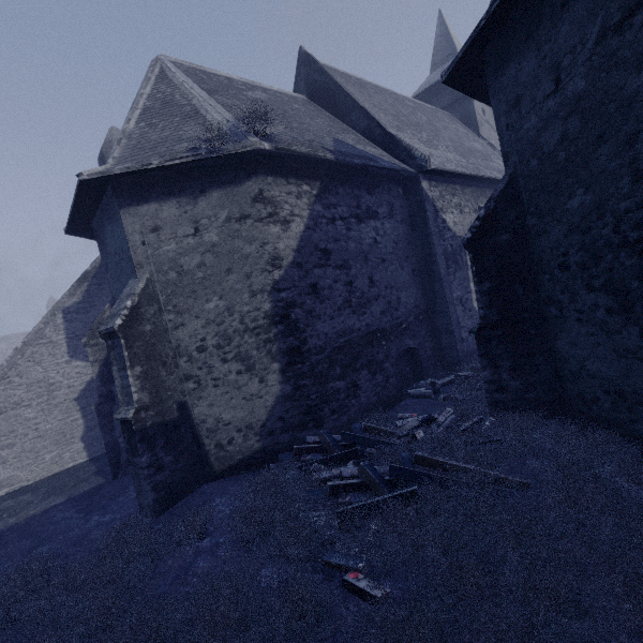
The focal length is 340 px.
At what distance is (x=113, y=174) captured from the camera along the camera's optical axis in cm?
707

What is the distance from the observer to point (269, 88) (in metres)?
12.7

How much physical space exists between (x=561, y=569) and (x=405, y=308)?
835 centimetres

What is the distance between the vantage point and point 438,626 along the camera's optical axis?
3.10 metres

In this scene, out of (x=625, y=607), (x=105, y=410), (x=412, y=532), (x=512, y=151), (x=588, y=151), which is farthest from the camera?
(x=105, y=410)

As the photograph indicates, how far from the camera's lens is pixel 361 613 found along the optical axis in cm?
363

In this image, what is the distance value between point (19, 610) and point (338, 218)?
961 cm

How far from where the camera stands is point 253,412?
8058mm

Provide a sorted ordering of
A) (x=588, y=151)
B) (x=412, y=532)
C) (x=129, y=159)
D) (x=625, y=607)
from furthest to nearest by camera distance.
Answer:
(x=129, y=159), (x=588, y=151), (x=412, y=532), (x=625, y=607)

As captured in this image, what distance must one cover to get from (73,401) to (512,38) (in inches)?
619

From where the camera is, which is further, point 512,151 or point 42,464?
point 42,464

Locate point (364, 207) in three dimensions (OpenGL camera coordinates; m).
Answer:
(1.28, 3.40, -10.32)

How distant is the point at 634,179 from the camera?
4376 mm

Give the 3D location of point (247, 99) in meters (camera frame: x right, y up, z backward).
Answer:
(-2.22, 6.58, -10.20)

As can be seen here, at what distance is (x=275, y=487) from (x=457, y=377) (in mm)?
6350

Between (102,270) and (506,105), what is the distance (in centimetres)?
1416

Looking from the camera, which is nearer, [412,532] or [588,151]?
[412,532]

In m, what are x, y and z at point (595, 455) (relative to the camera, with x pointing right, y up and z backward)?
(4.23, -2.08, -5.39)

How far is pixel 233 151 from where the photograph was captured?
23.6 feet

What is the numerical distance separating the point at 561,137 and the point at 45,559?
1110cm

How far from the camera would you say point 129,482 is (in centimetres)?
921

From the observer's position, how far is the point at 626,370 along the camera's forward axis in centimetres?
514

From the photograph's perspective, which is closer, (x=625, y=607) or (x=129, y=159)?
(x=625, y=607)
